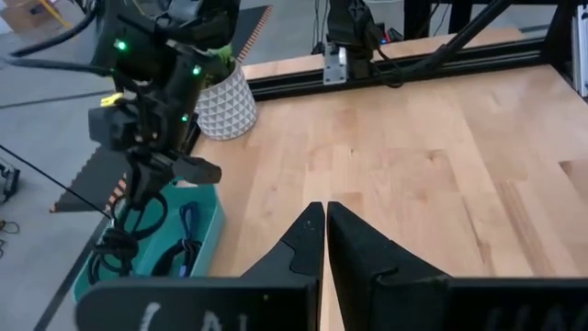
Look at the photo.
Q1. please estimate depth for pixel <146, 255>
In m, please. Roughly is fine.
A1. Pixel <146, 255> sits about 0.46 m away.

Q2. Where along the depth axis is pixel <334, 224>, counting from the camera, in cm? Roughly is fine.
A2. It's roughly 9 cm from the lens.

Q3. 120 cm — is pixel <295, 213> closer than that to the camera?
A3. yes

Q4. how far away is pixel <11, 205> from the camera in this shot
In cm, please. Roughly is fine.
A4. Close to 214 cm.

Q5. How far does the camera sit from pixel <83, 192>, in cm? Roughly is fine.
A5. It's about 197 cm away.

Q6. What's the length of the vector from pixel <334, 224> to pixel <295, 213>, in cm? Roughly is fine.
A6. I'd say 38 cm.

